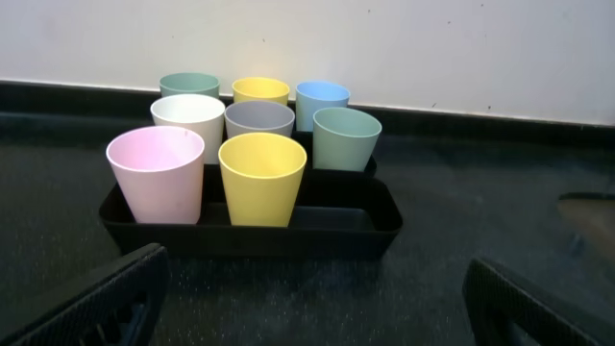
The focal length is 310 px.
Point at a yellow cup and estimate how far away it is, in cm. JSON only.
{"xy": [263, 158], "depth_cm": 30.4}
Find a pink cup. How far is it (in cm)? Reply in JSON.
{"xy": [155, 154], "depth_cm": 29.6}
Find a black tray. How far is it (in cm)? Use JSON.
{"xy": [347, 221], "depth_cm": 33.9}
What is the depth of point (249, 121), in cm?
37.7
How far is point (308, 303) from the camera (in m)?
0.254
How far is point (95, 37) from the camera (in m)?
0.445
